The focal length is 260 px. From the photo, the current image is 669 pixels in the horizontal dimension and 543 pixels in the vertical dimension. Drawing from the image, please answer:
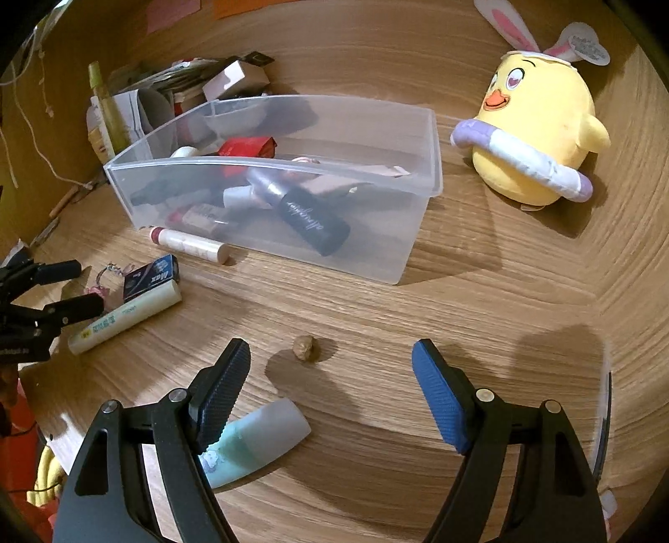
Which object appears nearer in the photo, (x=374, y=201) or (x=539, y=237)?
(x=374, y=201)

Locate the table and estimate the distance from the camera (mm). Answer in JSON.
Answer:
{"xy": [481, 334], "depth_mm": 134}

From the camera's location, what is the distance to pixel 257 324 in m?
0.14

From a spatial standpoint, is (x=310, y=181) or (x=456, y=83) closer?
(x=310, y=181)

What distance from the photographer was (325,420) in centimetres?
11.0

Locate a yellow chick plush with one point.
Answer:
(540,125)

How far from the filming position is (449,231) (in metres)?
0.19

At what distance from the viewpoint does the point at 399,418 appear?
109 mm

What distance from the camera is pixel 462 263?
17.0 cm

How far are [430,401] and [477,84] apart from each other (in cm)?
36.7

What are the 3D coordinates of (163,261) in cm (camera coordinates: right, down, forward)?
(-12.6, -1.2, 16.7)

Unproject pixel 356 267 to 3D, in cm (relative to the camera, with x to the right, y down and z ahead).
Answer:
(1.6, -0.6, 15.8)

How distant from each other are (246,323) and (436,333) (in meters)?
0.11

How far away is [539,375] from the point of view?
112 millimetres

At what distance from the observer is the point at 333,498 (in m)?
0.08

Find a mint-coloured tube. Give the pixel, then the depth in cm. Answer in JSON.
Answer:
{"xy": [255, 443], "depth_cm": 8.9}

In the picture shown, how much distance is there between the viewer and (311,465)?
0.312 feet

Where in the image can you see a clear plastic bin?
(293, 183)

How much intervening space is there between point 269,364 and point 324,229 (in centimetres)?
7.8

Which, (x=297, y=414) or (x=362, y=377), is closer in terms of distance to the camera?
(x=297, y=414)

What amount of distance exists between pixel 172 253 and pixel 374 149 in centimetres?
21.5
